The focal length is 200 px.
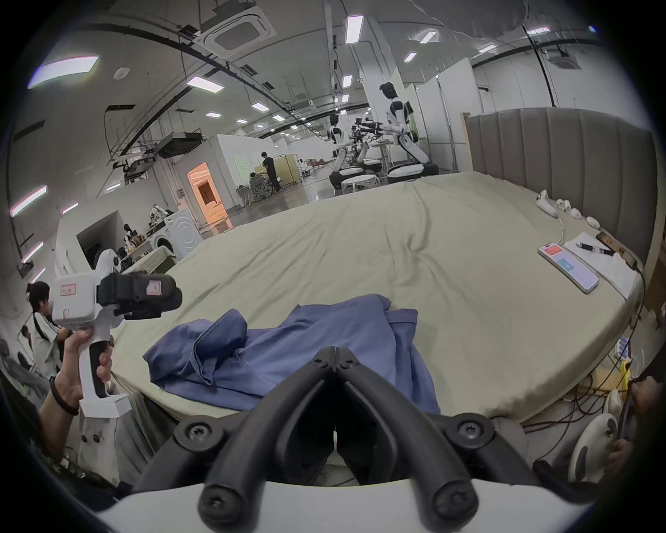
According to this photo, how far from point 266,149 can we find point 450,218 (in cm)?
846.5

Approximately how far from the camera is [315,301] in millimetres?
344

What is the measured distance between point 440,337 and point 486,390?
0.090m

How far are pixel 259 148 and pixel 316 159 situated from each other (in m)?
2.456

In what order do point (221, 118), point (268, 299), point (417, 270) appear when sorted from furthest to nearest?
1. point (221, 118)
2. point (268, 299)
3. point (417, 270)

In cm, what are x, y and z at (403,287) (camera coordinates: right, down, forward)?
(11.6, 3.4, 30.9)

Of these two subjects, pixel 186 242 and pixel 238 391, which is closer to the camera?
pixel 238 391

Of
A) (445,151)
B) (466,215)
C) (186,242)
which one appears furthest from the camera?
(445,151)

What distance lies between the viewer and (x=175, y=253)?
2245mm

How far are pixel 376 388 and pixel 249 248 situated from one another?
0.734m

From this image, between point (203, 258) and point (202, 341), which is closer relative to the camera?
point (202, 341)

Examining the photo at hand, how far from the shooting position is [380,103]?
4.368 meters

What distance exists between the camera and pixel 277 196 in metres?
6.207

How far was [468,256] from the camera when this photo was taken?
320mm

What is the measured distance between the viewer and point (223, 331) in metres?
0.256

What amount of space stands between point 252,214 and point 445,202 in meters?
5.106

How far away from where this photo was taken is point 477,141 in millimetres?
754

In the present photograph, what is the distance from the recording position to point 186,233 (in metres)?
2.406

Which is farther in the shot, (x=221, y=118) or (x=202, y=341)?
(x=221, y=118)

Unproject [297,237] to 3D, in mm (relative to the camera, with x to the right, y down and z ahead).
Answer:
(-119, -98, 656)

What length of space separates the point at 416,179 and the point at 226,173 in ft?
24.160

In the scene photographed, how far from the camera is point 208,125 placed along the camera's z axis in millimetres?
5888

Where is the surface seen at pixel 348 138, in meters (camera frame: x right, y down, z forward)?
(0.318, -2.550, 3.396)
